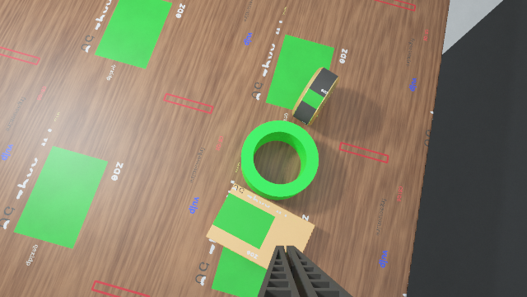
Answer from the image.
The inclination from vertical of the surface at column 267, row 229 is 90°.
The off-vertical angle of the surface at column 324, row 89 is 84°.
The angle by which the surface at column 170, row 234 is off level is 0°.
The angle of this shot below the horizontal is 75°.
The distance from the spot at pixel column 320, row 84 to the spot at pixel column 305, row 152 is 96 mm.
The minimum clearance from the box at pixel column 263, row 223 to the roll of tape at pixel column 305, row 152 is 4 mm.
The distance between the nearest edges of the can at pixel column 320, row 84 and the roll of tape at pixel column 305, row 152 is 13 mm.
